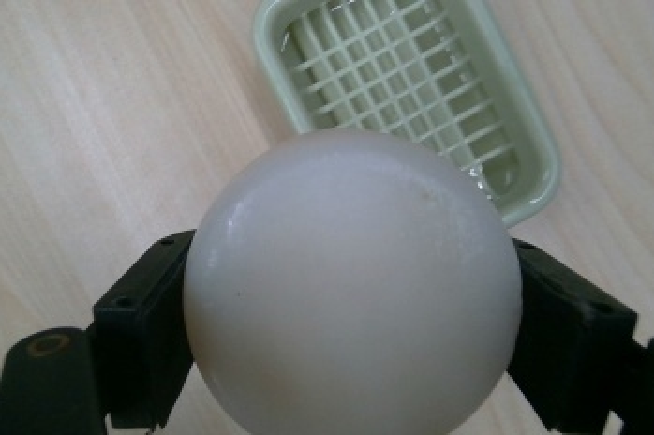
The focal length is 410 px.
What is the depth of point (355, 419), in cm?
7.5
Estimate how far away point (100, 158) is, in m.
0.19
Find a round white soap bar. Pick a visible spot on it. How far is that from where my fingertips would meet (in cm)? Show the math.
Where the fingertips would meet: pixel (331, 248), depth: about 11.2 cm
Round white soap bar: pixel (353, 276), depth: about 7.1 cm
Forward = object depth - fingertip depth = 7.1 - 11.2 = -4.1 cm
Right of the fingertips: about 0.1 cm
Down from the fingertips: about 0.2 cm
Distance = sqrt(forward^2 + right^2 + down^2) = sqrt((-4.1)^2 + 0.1^2 + 0.2^2) = 4.1 cm
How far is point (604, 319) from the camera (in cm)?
6.4
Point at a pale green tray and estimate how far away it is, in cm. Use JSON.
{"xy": [398, 68], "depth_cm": 16.6}
